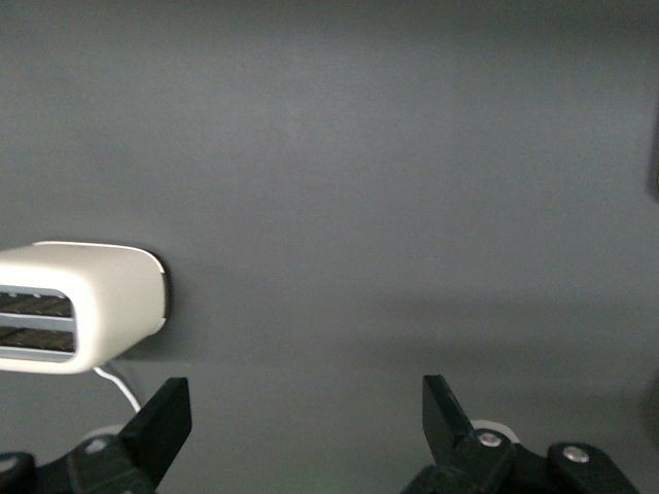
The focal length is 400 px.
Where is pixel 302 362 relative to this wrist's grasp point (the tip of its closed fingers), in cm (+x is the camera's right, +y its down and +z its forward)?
(-3.5, 10.3, 42.7)

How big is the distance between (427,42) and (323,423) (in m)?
0.554

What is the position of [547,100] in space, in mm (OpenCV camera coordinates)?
(274, -193, 506)

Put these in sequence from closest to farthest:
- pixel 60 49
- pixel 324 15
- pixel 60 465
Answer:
pixel 60 465
pixel 324 15
pixel 60 49

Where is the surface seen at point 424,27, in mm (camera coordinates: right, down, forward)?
(118, -287, 506)

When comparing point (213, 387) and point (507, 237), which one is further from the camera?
point (213, 387)

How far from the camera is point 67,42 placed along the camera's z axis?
552 mm

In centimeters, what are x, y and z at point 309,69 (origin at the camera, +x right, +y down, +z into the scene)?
(-3.1, -24.2, 52.7)

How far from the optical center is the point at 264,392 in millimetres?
604

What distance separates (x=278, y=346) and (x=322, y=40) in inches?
16.86

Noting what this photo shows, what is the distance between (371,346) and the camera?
57.7cm

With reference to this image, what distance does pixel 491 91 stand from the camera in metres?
0.511

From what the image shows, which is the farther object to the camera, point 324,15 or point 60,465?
point 324,15

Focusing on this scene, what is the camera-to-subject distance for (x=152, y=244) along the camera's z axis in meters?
0.586

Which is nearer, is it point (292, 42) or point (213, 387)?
point (292, 42)

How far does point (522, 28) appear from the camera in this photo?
1.628 feet

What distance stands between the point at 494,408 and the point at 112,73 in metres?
0.721

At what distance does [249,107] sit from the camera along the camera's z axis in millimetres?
542

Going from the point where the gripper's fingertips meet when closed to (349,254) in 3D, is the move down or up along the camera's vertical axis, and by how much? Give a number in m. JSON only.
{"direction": "up", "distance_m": 0.058}

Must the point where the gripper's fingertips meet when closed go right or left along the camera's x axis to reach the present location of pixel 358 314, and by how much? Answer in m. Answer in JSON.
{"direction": "right", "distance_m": 0.048}

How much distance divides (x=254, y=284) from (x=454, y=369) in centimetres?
31.3

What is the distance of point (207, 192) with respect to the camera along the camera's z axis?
0.566m

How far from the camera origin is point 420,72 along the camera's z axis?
1.690 feet

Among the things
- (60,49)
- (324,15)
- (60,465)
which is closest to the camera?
(60,465)

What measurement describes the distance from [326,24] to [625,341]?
0.586 metres

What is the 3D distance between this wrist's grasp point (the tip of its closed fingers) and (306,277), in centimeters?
40.8

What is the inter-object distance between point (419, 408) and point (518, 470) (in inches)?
20.47
